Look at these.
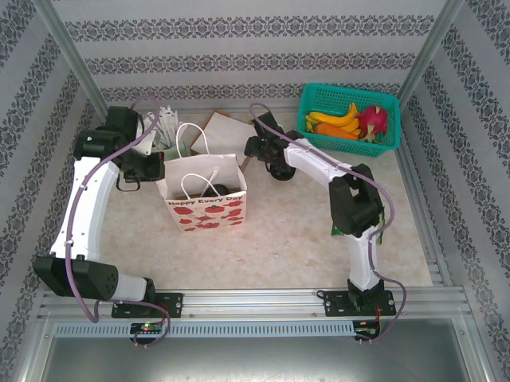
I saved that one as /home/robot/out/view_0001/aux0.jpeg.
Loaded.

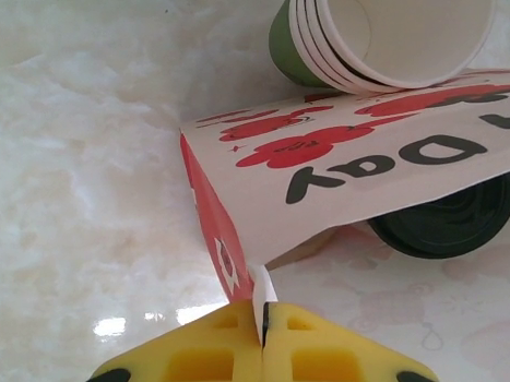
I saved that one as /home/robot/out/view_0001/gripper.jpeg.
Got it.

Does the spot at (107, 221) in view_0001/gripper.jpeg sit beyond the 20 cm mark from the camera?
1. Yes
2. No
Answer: 1.
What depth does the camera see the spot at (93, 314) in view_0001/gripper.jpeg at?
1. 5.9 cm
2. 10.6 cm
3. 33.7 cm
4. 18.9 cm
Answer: 3.
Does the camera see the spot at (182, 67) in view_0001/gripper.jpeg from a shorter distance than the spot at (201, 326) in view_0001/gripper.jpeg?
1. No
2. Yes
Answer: 1.
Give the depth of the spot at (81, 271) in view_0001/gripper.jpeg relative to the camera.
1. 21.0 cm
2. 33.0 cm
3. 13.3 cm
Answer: 2.
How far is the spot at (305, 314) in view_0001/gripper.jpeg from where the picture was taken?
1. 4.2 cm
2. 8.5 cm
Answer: 2.
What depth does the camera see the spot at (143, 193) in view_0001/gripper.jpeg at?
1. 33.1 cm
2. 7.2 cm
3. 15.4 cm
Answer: 1.
